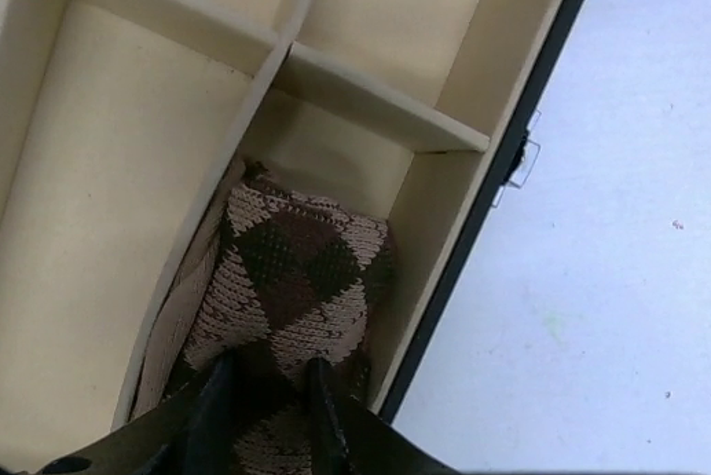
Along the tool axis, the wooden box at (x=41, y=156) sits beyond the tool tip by 2.0 inches.
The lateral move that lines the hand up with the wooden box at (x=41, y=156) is 2.7 inches to the left.
